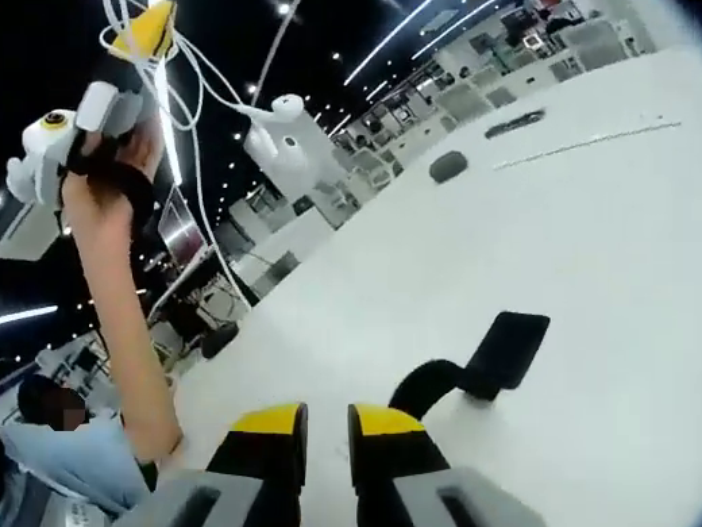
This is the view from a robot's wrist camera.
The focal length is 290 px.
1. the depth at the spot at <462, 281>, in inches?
12.6 in
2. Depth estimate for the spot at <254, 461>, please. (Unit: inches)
2.5 in
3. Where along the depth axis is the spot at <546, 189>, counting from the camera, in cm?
34.5 cm
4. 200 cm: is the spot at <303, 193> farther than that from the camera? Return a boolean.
true
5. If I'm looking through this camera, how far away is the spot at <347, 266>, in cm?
64.2 cm
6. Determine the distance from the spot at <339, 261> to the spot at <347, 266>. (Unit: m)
0.072 m
